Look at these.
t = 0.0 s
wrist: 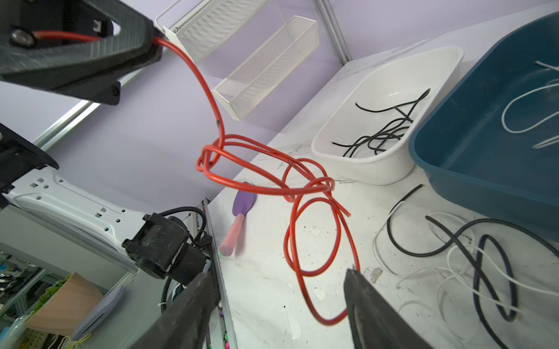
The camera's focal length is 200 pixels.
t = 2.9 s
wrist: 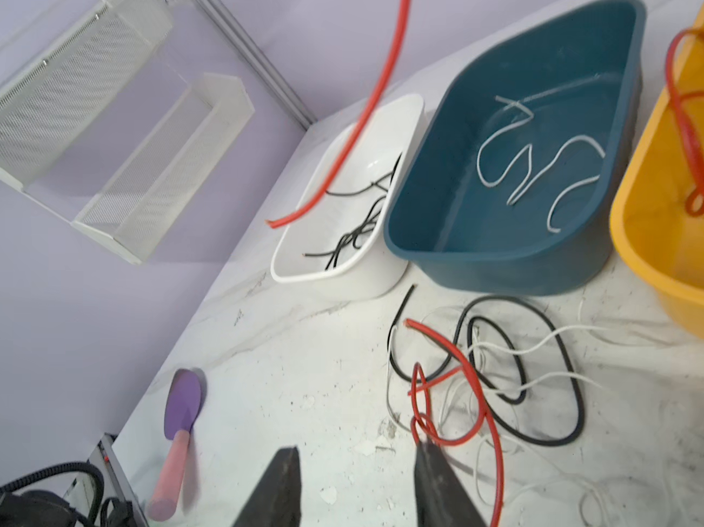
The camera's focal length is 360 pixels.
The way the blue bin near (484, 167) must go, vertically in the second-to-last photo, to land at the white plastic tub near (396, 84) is up.
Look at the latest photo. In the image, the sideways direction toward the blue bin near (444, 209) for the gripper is right.
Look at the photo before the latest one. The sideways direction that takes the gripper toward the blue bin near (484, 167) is right.
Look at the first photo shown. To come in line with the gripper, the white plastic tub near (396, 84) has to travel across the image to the left.
